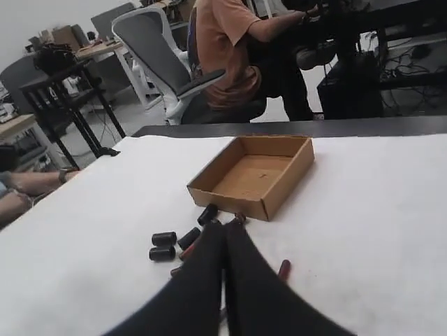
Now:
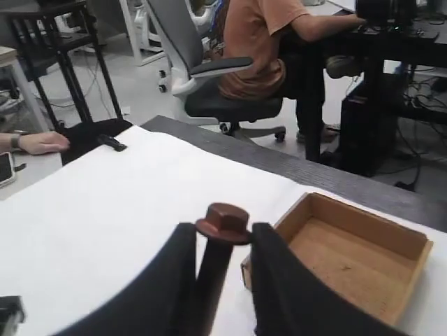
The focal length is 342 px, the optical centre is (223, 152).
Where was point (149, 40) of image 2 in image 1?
[148, 83]
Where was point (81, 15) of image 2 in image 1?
[83, 75]
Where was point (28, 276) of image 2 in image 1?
[56, 239]
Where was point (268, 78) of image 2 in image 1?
[246, 83]
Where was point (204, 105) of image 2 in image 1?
[198, 121]
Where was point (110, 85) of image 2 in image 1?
[120, 128]
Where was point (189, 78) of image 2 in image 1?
[178, 101]
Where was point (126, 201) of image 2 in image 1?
[120, 183]
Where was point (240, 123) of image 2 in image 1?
hidden
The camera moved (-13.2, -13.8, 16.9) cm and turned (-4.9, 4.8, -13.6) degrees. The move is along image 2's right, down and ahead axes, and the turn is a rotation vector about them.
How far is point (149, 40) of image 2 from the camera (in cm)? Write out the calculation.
Match in image 1: (148, 83)
Lens distortion: small
Without the rotation = (148, 83) rotated by (4.9, -4.8, 13.6) degrees = (138, 30)
Disparity in x = 138 − 149 = -11 px
Pixels from centre = 138 − 223 = -85 px
Depth = (focal length × move right − pixels from centre × move ahead) ÷ disparity = (342 × (-13.2) − (-85) × 16.9) ÷ (-11) = (-4514.4 − (-1436.5)) ÷ (-11) = -3077.9 ÷ (-11) = 279.8 cm
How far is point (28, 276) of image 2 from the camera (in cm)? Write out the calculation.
Match in image 1: (56, 239)
Lens distortion: small
Without the rotation = (56, 239) rotated by (4.9, -4.8, 13.6) degrees = (8, 166)
Disparity in y = 166 − 276 = -110 px
Pixels from centre = 166 − 152 = 14 px
Depth = (focal length × move down − pixels from centre × move ahead) ÷ disparity = (342 × (-13.8) − 14 × 16.9) ÷ (-110) = (-4719.6 − 236.6) ÷ (-110) = -4956.2 ÷ (-110) = 45.1 cm
